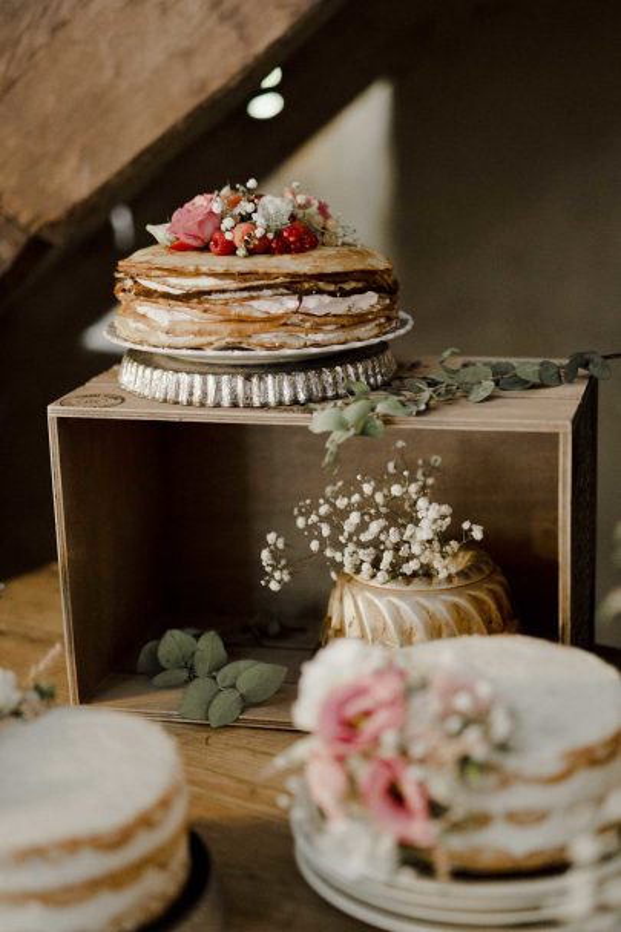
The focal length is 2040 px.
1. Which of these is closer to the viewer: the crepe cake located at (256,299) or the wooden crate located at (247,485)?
The crepe cake
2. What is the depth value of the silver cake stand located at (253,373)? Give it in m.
About 1.740 m
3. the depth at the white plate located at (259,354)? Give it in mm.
About 1712 mm
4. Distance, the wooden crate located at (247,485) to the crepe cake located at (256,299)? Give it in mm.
About 341 mm
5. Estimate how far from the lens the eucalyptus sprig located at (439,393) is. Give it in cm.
About 176.6 cm
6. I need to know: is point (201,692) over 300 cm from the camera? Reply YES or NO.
NO
